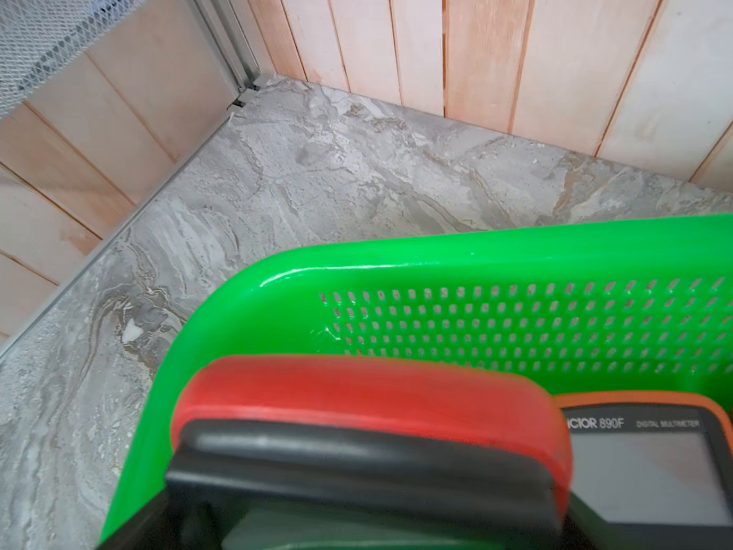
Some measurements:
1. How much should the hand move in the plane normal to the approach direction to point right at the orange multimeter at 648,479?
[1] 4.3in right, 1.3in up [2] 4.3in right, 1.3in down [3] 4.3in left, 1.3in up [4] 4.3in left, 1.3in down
2
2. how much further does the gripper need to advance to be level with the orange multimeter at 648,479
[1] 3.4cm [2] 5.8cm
1
